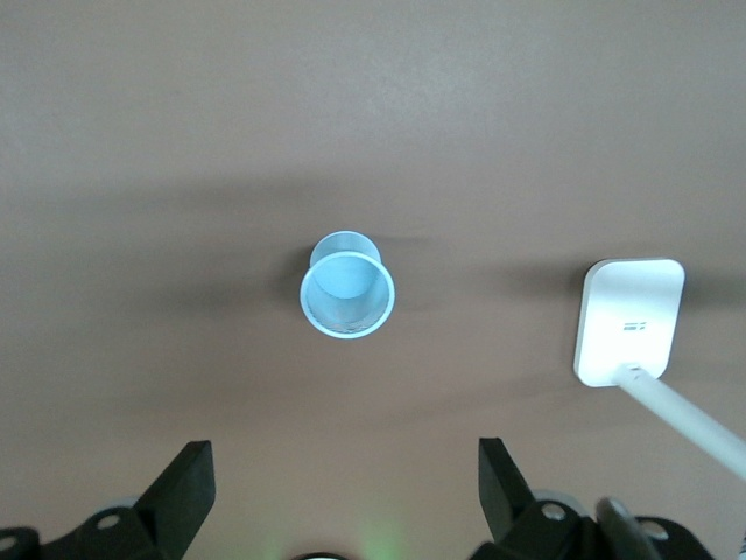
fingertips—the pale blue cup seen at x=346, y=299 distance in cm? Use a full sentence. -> The distance separating the pale blue cup seen at x=346, y=299 from the fingertips is 37.0 centimeters.
